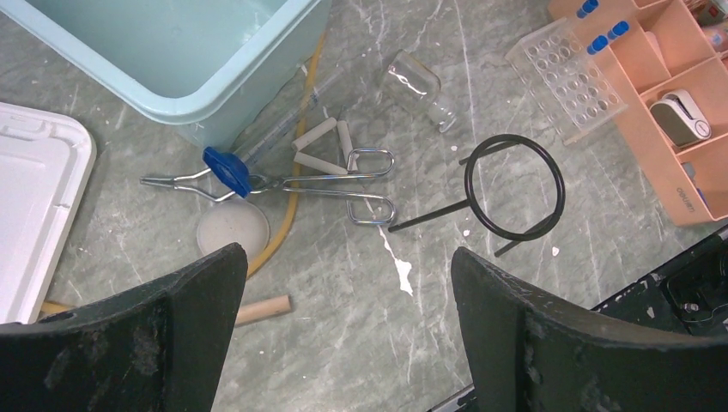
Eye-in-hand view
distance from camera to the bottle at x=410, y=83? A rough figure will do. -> ~40 centimeters
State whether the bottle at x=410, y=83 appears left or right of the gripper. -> right
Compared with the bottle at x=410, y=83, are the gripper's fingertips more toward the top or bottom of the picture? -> bottom
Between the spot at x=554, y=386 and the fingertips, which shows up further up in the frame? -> the fingertips
